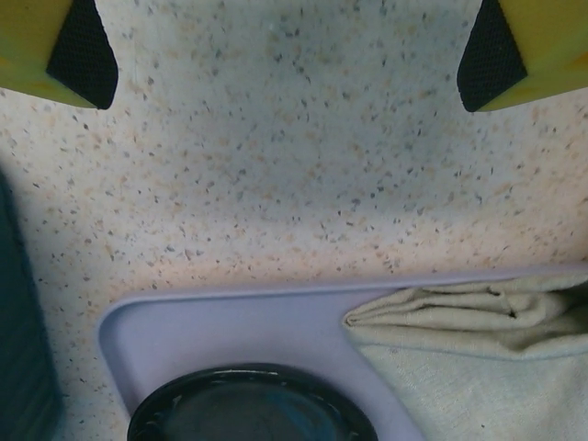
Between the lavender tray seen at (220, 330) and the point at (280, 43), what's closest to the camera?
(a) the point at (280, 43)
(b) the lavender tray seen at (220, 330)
(a)

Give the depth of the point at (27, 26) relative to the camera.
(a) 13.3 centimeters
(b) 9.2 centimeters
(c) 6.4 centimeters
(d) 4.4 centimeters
(c)

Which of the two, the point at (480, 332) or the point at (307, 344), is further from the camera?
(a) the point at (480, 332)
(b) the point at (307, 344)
(b)

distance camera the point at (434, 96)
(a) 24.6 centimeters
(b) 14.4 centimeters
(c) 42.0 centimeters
(b)

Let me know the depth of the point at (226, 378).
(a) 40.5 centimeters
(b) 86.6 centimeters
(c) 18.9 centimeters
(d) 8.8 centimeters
(c)

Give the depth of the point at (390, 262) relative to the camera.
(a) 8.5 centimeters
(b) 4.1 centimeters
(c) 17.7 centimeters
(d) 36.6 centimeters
(c)

